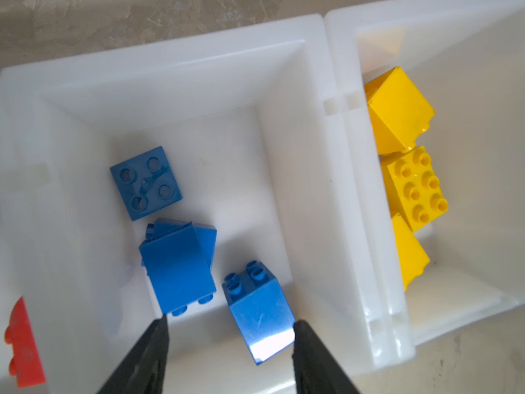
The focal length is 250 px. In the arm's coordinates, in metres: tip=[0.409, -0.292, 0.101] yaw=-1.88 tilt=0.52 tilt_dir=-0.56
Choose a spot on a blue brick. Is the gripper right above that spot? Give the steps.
Blue brick: at (145, 179)
Where the gripper would land: (217, 292)
Error right in the image ~ -0.041 m
Error up in the image ~ 0.060 m
Image right, in the arm's axes = (cos(yaw), sin(yaw)) = (cos(-1.88), sin(-1.88)) = (-0.304, -0.953)
Image up, in the arm's axes = (-sin(yaw), cos(yaw)) = (0.953, -0.304)
Move = error right * image right + error up * image up = -0.041 * (-0.304, -0.953) + 0.060 * (0.953, -0.304) = (0.070, 0.021) m
New position = tip + move = (0.409, -0.292) + (0.070, 0.021) = (0.479, -0.271) m
Length of the move = sqrt(0.070**2 + 0.021**2) = 0.073 m
Lined up (within 0.02 m)? 0.073 >= 0.02, so no
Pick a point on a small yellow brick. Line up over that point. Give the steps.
Small yellow brick: at (413, 257)
Where the gripper would land: (217, 292)
Error right in the image ~ 0.125 m
Error up in the image ~ 0.014 m
Image right, in the arm's axes = (cos(yaw), sin(yaw)) = (cos(-1.88), sin(-1.88)) = (-0.304, -0.953)
Image up, in the arm's axes = (-sin(yaw), cos(yaw)) = (0.953, -0.304)
Move = error right * image right + error up * image up = 0.125 * (-0.304, -0.953) + 0.014 * (0.953, -0.304) = (-0.025, -0.123) m
New position = tip + move = (0.409, -0.292) + (-0.025, -0.123) = (0.384, -0.415) m
Length of the move = sqrt((-0.025)**2 + (-0.123)**2) = 0.126 m
Lined up before moving (within 0.02 m)? 0.126 >= 0.02, so no
